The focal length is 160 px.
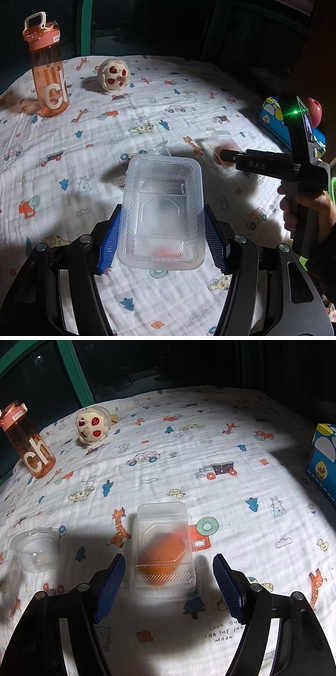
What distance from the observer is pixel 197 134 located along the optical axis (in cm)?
31.0

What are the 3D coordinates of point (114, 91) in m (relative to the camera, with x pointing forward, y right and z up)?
(0.359, -0.136, 0.196)

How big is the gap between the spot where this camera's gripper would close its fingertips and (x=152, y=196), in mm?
14

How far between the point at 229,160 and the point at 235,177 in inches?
1.83

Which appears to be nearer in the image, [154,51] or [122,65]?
[122,65]

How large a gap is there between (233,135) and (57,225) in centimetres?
37.1

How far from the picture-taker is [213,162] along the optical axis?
0.900 feet

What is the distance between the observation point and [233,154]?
22.6cm

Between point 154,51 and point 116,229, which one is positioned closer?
point 116,229

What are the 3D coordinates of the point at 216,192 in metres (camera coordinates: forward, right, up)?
(0.238, 0.076, -0.037)

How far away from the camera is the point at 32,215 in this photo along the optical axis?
0.503ft

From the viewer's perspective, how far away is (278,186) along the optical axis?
0.268m

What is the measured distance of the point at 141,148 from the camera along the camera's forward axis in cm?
26.2

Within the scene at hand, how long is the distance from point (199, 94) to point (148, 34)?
0.350m

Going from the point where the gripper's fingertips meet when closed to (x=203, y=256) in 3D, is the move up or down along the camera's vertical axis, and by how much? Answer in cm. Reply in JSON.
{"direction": "down", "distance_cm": 2.7}

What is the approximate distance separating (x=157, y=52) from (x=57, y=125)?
0.527 meters

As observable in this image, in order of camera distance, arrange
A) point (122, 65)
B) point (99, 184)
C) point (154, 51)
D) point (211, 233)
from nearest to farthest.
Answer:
point (211, 233), point (99, 184), point (122, 65), point (154, 51)

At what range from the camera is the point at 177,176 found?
0.457 feet

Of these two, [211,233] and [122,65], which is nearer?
[211,233]

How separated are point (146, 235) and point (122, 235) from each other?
21 millimetres

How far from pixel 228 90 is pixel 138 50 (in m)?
0.382

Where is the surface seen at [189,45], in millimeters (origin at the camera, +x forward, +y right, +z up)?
(589, 105, 581)

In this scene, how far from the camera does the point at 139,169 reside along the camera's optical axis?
0.137 metres

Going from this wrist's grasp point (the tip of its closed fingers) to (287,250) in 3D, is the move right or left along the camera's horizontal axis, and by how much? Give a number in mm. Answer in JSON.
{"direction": "right", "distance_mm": 66}

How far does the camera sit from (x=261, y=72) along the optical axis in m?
0.540

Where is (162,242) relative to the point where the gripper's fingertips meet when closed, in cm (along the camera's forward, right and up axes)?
(-1.6, 0.0, -2.4)

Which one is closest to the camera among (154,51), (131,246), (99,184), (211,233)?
(211,233)
